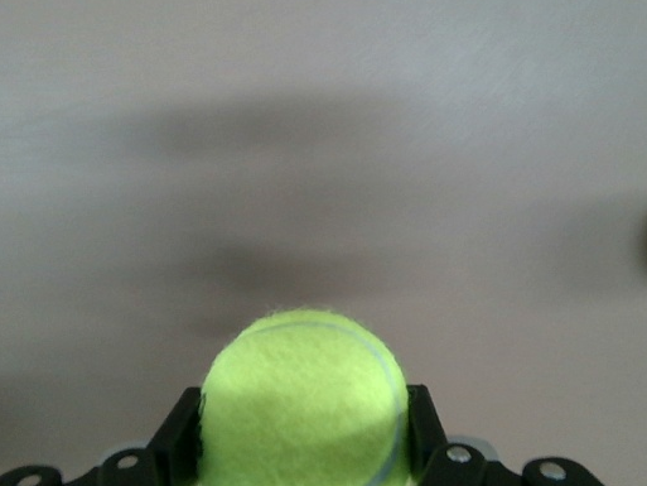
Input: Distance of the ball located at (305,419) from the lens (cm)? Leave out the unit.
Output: 12.5
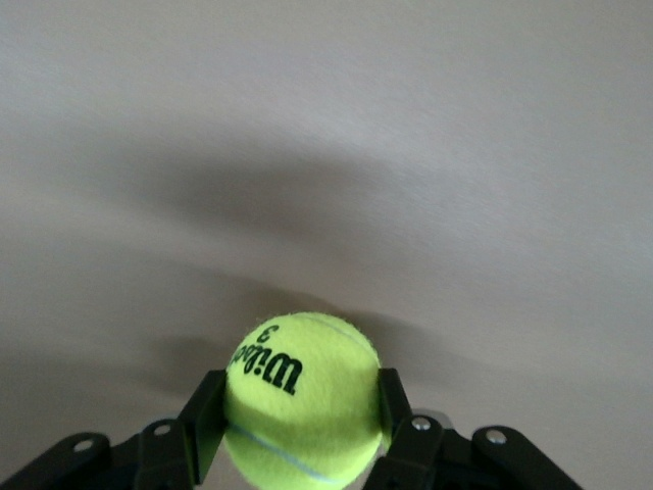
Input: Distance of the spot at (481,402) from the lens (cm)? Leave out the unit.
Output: 19.3
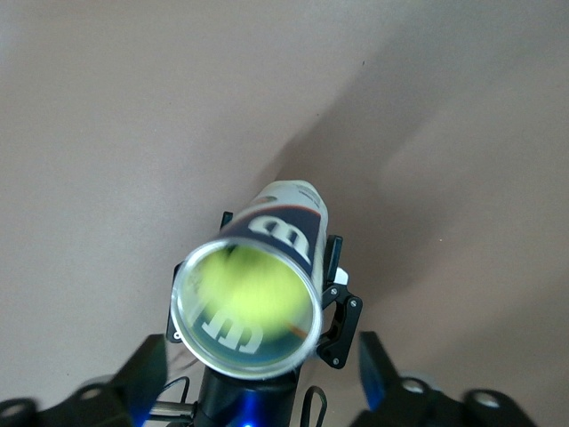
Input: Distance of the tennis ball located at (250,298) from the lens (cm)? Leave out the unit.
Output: 17.8
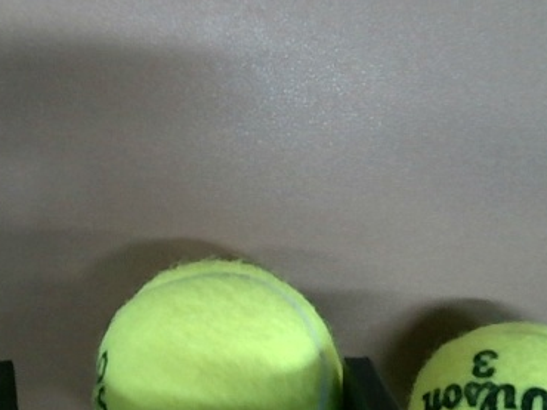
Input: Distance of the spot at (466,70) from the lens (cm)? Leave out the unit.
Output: 19.0
